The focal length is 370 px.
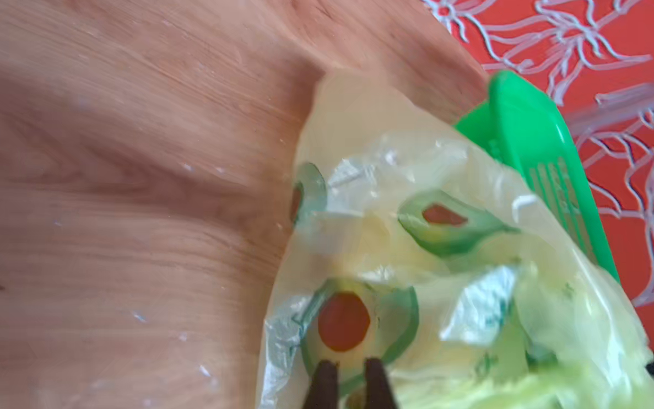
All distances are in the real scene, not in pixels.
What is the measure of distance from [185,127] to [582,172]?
47.3 centimetres

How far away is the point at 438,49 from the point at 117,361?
45.9cm

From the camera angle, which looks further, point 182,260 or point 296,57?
point 296,57

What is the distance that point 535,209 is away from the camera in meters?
0.16

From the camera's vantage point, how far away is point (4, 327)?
0.469ft

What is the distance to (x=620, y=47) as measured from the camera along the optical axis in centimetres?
57.4

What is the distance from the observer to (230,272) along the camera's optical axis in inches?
8.08

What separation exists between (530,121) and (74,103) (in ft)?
1.51

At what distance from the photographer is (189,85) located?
211 mm

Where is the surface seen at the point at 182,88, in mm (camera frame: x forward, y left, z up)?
(207, 80, 61)

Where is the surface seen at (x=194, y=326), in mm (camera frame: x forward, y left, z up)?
(187, 62, -53)

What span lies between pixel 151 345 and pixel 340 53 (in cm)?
24.9

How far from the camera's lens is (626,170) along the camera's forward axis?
69.8 centimetres

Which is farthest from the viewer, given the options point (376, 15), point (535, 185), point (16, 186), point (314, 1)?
point (535, 185)

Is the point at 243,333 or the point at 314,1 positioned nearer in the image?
the point at 243,333

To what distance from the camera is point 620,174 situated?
706 millimetres

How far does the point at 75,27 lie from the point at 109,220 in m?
0.09

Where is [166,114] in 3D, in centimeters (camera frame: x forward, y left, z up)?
(19.8, 8.4, 4.5)

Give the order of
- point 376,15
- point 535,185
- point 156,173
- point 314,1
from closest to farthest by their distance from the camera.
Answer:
point 156,173 → point 314,1 → point 376,15 → point 535,185

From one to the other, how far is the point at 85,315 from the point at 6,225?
0.140 feet

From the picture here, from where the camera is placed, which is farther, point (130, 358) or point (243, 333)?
point (243, 333)

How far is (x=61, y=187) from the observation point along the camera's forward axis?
0.530ft

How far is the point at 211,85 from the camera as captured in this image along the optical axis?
221 millimetres
